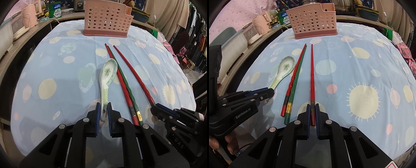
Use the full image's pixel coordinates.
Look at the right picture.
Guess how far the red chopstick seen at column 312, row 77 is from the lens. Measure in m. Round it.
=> 0.16 m
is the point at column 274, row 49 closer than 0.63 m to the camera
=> Yep
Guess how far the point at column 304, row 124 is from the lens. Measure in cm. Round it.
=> 8 cm
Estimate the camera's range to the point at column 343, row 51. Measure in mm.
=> 190 mm
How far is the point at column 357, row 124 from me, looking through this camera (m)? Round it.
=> 0.10 m
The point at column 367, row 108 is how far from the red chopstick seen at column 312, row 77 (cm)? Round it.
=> 12 cm
